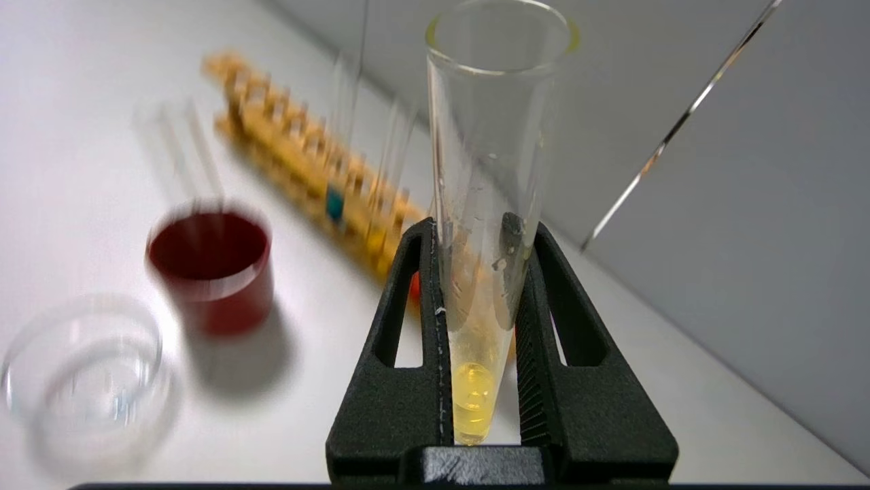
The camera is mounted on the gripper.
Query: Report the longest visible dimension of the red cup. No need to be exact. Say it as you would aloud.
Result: eleven centimetres
